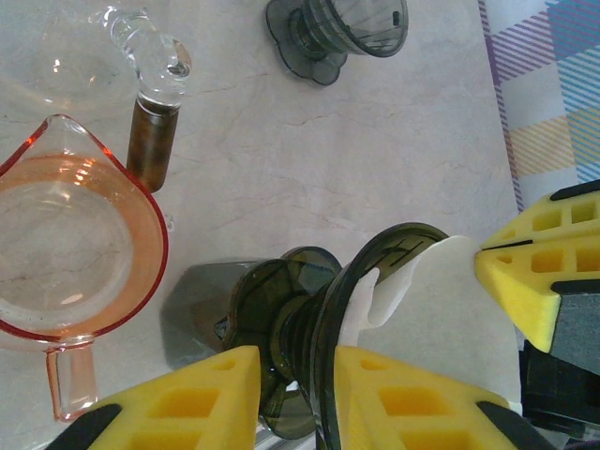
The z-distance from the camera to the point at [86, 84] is 232 mm.
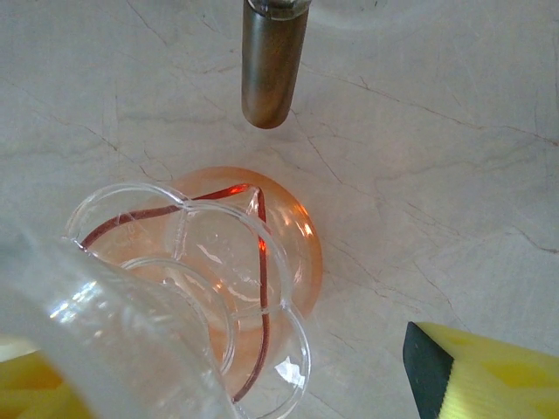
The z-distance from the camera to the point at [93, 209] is 210 mm.
